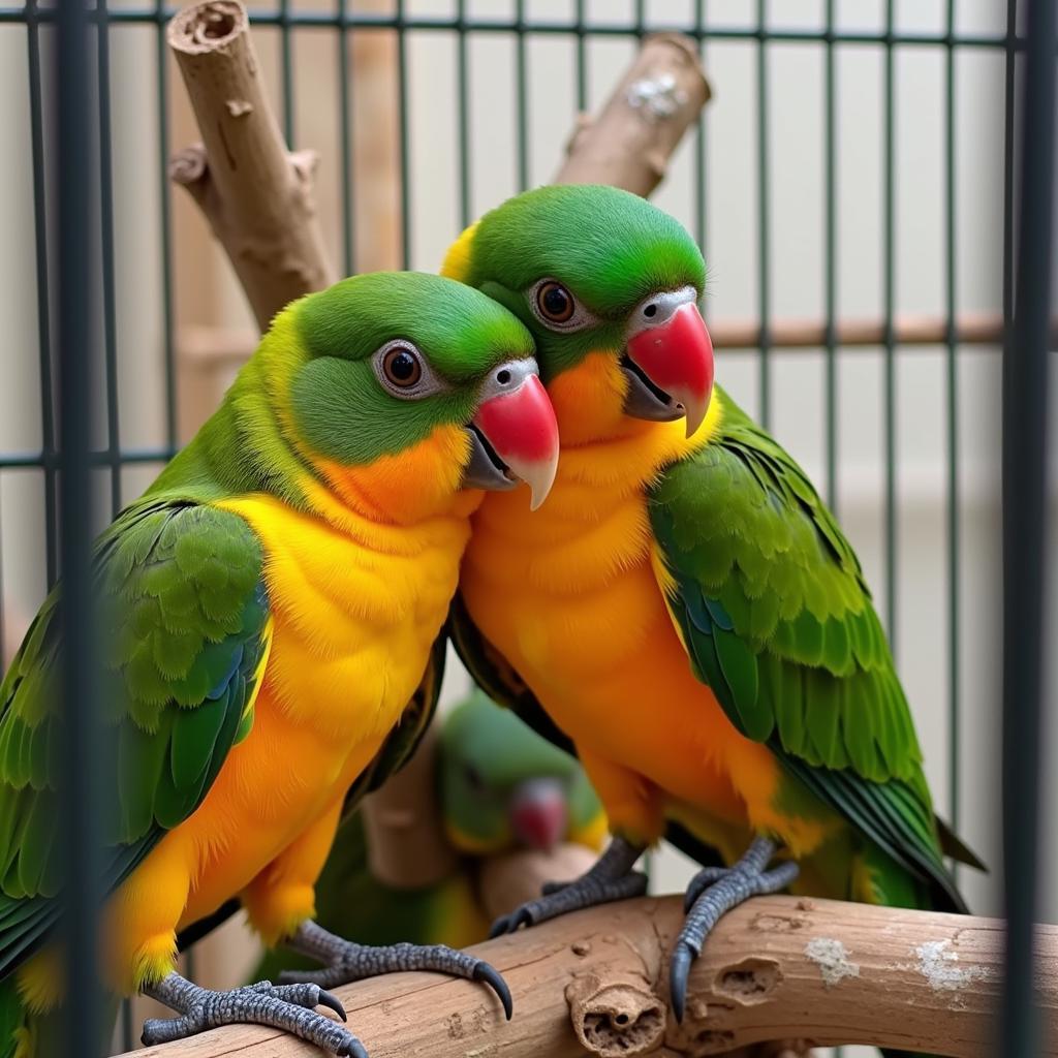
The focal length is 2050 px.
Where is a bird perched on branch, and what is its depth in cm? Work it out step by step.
Pixel: (685, 592)
Endpoints: (532, 192), (805, 891)
Apparent size = √((805 − 532)² + (891 − 192)²) = 750 px
True size ≈ 12.5 cm
Depth = focal length × true size ÷ apparent size = 2050 × 12.5 ÷ 750 = 34.2 cm
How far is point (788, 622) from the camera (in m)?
0.344
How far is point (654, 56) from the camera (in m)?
0.417
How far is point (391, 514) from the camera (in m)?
0.328
